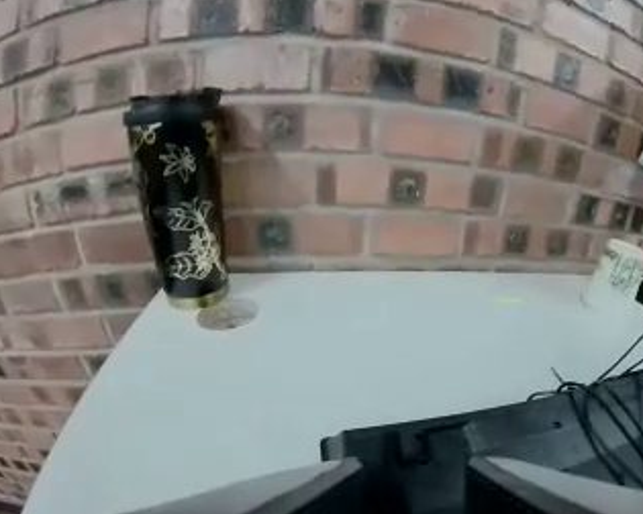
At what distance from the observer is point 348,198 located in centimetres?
36.1

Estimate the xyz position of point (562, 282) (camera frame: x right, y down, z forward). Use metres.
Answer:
(0.345, 0.026, 0.357)

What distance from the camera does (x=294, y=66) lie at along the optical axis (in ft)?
1.025

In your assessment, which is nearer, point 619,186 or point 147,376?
point 147,376

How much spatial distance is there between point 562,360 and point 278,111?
37.6 cm

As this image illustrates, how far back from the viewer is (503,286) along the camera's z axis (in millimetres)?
345

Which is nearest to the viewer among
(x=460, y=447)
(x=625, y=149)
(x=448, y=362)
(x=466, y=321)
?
(x=460, y=447)

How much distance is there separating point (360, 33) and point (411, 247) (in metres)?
0.251

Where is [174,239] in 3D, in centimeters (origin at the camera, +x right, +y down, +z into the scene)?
(-13.2, -1.8, 28.2)

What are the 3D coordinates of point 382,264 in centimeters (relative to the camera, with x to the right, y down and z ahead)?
(7.6, 0.8, 38.7)

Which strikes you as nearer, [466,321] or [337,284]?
[466,321]

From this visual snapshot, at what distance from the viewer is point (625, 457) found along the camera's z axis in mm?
89

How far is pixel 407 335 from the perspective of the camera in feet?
0.849

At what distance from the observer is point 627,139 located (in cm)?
31.4

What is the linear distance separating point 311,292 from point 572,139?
39.8 centimetres

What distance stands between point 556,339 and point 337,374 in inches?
8.69

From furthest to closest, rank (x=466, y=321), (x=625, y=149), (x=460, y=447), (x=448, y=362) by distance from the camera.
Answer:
(x=625, y=149)
(x=466, y=321)
(x=448, y=362)
(x=460, y=447)

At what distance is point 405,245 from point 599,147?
324 mm

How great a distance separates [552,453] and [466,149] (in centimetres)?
33.4

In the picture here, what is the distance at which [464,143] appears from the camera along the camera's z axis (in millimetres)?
336

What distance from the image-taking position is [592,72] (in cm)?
28.9

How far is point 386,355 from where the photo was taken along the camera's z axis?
234 millimetres
